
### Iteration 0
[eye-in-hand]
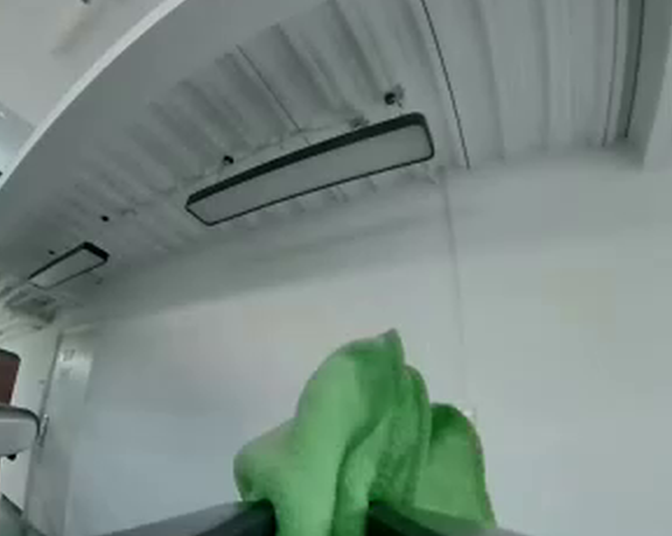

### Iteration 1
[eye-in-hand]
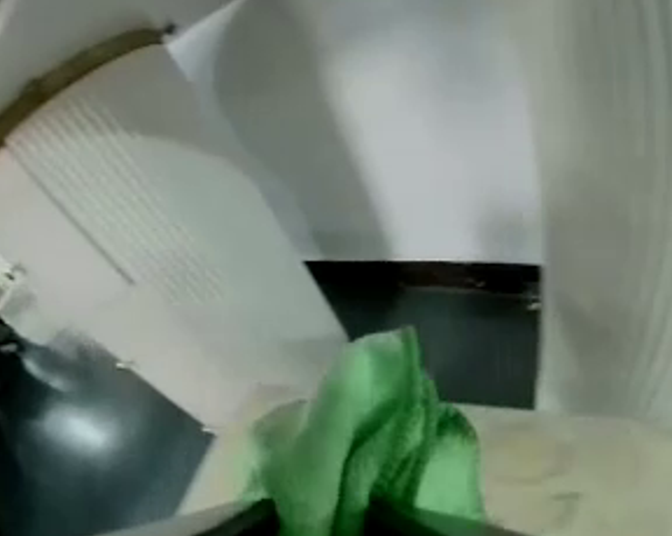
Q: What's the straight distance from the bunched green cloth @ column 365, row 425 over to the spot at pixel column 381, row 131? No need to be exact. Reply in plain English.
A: A string stretched from the bunched green cloth @ column 365, row 425 to the spot at pixel column 381, row 131 would measure 2 ft.
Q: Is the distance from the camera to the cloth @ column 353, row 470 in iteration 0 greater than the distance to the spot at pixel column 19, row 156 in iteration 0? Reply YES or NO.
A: NO
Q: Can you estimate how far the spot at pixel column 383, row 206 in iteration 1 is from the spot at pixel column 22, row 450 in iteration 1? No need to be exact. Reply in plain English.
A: In the real scene, the spot at pixel column 22, row 450 in iteration 1 and the spot at pixel column 383, row 206 in iteration 1 are separated by 6 ft, point to point.
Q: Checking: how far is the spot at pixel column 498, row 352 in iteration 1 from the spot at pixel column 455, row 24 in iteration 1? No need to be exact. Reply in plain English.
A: The actual distance between the spot at pixel column 498, row 352 in iteration 1 and the spot at pixel column 455, row 24 in iteration 1 is close to 2 ft.
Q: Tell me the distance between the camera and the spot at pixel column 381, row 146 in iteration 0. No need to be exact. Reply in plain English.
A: The range from the camera to the spot at pixel column 381, row 146 in iteration 0 is 4 ft.
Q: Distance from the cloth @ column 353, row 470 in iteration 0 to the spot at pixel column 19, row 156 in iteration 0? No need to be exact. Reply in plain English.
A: The straight-line distance between the spot at pixel column 19, row 156 in iteration 0 and the cloth @ column 353, row 470 in iteration 0 is 7 ft.
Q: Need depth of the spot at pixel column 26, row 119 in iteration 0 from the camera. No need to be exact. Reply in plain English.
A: The image puts the spot at pixel column 26, row 119 in iteration 0 at a depth of 5 ft.
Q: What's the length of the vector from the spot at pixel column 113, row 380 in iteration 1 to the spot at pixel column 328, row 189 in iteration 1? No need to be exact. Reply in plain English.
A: The distance from the spot at pixel column 113, row 380 in iteration 1 to the spot at pixel column 328, row 189 in iteration 1 is 4 ft.
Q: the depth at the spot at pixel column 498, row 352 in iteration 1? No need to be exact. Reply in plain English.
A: Seen from the camera, the spot at pixel column 498, row 352 in iteration 1 lies at a depth of 2 ft.
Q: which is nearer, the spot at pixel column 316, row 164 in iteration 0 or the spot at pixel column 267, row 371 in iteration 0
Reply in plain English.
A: In the comparison between the spot at pixel column 316, row 164 in iteration 0 and the spot at pixel column 267, row 371 in iteration 0, the closer to the camera is the spot at pixel column 316, row 164 in iteration 0.
